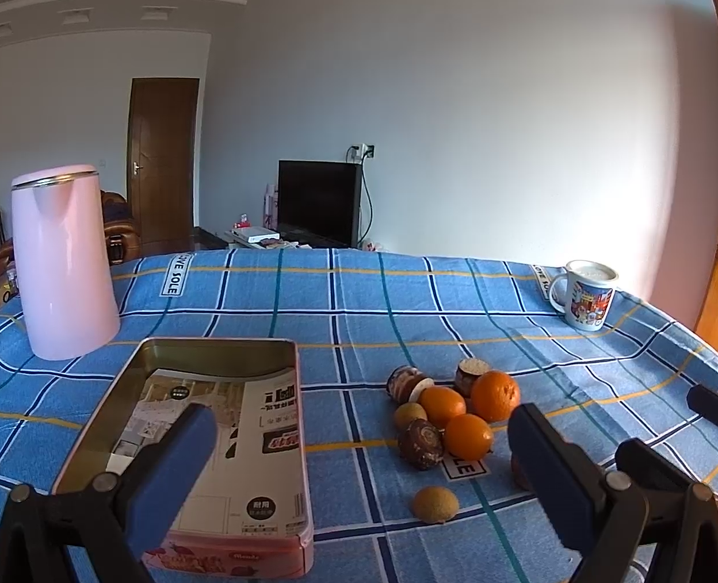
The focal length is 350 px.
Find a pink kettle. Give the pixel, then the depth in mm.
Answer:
[63, 264], 283 mm

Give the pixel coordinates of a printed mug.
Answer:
(589, 294)

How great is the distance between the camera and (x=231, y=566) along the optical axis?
13.2 cm

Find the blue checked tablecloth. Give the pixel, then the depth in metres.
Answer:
[428, 315], 0.493 metres

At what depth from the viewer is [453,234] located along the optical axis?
153.8 centimetres

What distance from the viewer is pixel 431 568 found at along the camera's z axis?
15.3 centimetres

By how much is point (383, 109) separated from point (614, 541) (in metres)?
1.93

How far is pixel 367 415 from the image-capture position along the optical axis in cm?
29.0

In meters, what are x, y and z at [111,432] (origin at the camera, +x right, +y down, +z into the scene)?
(-0.187, 0.104, 0.201)

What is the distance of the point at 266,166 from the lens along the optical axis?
8.740 feet

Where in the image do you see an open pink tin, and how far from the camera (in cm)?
[241, 464], 22.1 cm

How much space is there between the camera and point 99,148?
9.637 feet

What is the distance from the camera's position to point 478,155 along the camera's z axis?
4.474 feet

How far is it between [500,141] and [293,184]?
4.219 ft

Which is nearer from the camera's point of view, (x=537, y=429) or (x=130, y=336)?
(x=537, y=429)

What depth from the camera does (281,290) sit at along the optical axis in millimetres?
485

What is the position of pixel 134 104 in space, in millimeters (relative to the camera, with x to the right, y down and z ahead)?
(-2635, -2243, 3100)

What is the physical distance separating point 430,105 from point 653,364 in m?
1.48

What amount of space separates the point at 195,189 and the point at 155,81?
1564 mm

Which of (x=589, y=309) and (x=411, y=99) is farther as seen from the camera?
(x=411, y=99)
